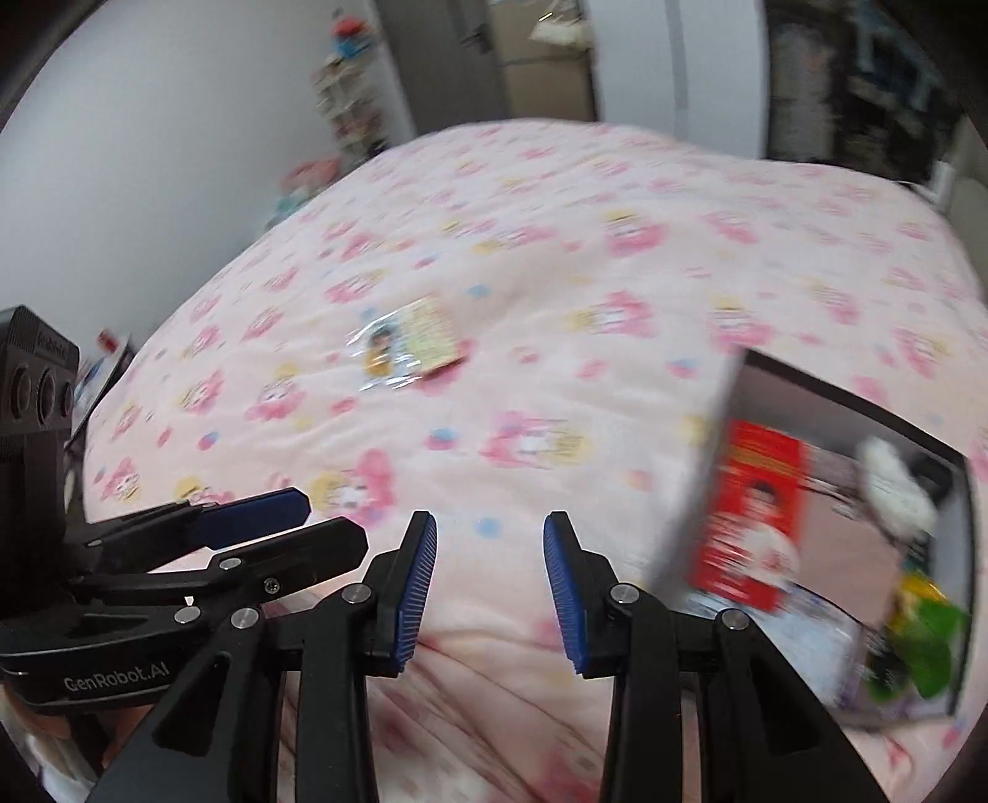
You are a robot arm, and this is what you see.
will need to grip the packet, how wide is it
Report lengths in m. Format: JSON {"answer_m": 0.114}
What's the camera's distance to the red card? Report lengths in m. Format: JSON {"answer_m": 0.218}
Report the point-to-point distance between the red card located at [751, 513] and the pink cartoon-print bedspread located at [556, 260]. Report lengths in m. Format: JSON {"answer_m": 0.373}
